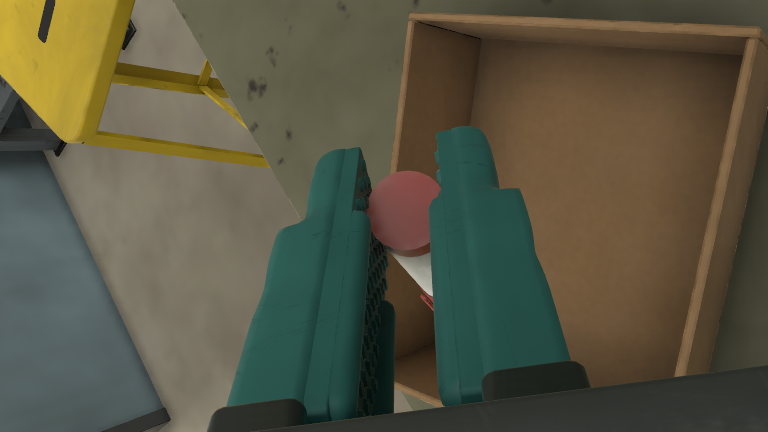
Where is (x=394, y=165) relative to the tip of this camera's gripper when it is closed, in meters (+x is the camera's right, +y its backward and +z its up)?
(0.000, -0.199, 0.021)

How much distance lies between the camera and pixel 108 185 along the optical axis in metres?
2.003

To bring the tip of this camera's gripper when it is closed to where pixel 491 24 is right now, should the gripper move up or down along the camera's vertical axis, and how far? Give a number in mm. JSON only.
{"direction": "up", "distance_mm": 85}

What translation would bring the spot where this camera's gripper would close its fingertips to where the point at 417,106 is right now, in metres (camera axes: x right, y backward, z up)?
(0.012, -0.203, 0.053)

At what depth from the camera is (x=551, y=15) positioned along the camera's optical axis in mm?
377

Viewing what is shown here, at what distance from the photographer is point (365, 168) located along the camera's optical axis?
14.4cm

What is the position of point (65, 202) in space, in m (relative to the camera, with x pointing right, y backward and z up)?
(-1.022, -2.139, 0.043)

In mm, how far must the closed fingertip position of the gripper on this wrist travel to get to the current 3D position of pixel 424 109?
216

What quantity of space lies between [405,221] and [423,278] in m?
0.041

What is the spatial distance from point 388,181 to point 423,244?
0.016 m

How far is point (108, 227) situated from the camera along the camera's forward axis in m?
2.023

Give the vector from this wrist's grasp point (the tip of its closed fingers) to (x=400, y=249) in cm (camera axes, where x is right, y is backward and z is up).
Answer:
(-0.3, 1.6, -1.2)

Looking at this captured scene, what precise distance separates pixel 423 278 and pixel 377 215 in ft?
0.138

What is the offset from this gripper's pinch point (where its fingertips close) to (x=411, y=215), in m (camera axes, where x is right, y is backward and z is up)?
(0.000, 0.015, -0.005)

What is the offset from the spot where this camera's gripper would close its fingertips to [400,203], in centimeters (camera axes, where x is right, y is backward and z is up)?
(-0.3, 1.4, -0.3)

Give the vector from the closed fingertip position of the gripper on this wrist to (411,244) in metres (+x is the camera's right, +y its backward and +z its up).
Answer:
(0.000, 0.016, -0.011)

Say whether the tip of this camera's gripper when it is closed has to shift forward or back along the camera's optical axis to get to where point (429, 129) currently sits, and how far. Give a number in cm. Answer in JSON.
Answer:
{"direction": "forward", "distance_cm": 21.8}

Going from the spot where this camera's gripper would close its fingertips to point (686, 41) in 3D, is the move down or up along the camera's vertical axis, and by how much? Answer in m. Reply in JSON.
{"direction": "up", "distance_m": 0.071}

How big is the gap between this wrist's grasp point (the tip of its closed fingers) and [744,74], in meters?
0.173

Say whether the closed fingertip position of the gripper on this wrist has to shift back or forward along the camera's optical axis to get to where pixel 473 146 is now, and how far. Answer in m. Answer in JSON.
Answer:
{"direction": "back", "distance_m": 0.019}
